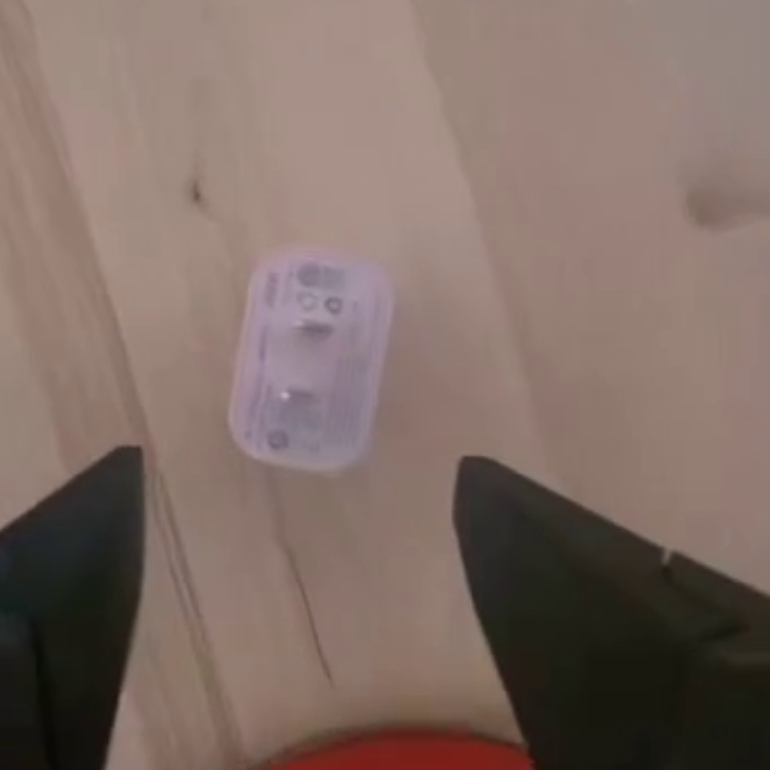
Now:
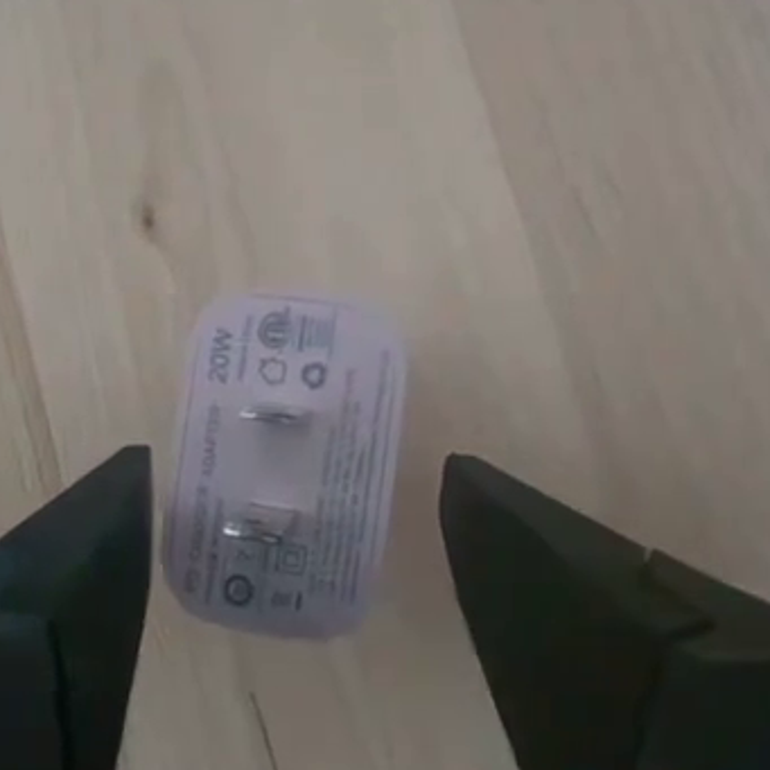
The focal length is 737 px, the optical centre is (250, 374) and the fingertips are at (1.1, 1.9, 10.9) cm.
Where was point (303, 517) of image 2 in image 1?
[324, 392]
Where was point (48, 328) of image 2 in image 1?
[122, 282]
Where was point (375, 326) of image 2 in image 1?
[373, 275]
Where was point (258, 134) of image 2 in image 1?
[277, 127]
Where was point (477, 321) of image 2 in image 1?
[436, 265]
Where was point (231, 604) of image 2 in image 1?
[273, 448]
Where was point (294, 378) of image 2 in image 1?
[320, 306]
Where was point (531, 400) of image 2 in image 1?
[477, 322]
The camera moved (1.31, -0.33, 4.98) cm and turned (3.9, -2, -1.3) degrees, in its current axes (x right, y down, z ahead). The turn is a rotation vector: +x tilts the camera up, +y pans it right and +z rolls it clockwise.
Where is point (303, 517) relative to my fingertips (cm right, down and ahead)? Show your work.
Match in image 1: (324, 392)
Lens distortion: small
Without the rotation = (324, 392) rotated by (-3.9, 2, 1.3) degrees = (349, 445)
Shift in y = 445 - 517 = -72 px
Pixels from centre = 445 - 374 = 71 px
Depth = (focal length * move down - pixels from centre * move ahead) / shift = (737 * (-0.33) - 71 * 4.98) / (-72) = (-243.21 - 353.58) / (-72) = -596.79 / (-72) = 8.3 cm
Right of the camera = (x - centre x) * depth / focal length = (303 - 250) * 8.3 / 737 = 0.6 cm
Down from the camera = (y - centre y) * depth / focal length = (517 - 374) * 8.3 / 737 = 1.6 cm
From the fingertips = (right, down, depth) - fingertips = (0.6, 1.6, 8.3) - (1.1, 1.9, 10.9) = (-0.5, -0.3, -2.6) cm
Is that point where the fingertips would close? maybe
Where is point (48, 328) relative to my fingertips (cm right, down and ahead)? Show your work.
Match in image 1: (122, 282)
Lens distortion: small
Without the rotation = (122, 282) rotated by (-3.9, 2, 1.3) degrees = (151, 330)
Shift in x = 151 - 48 = 103 px
Pixels from centre = 151 - 250 = -99 px
Depth = (focal length * move right - pixels from centre * move ahead) / shift = (737 * 1.31 - (-99) * 4.98) / 103 = (965.47 - (-493.02)) / 103 = 1458.49 / 103 = 14.2 cm
Right of the camera = (x - centre x) * depth / focal length = (48 - 250) * 14.2 / 737 = -3.9 cm
Down from the camera = (y - centre y) * depth / focal length = (328 - 374) * 14.2 / 737 = -0.9 cm
From the fingertips = (right, down, depth) - fingertips = (-3.9, -0.9, 14.2) - (1.1, 1.9, 10.9) = (-5.0, -2.8, 3.3) cm
Is that point where the fingertips would close? no
